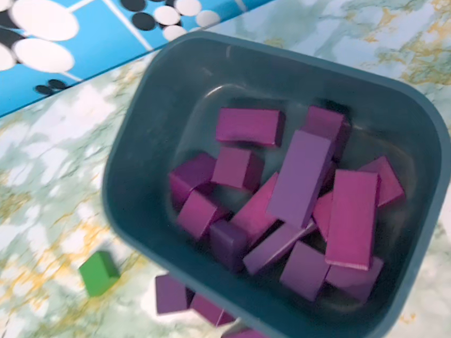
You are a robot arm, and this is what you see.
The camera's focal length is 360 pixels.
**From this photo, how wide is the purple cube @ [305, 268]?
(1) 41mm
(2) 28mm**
(2) 28mm

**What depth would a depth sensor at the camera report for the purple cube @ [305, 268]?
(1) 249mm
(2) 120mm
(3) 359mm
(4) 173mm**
(1) 249mm

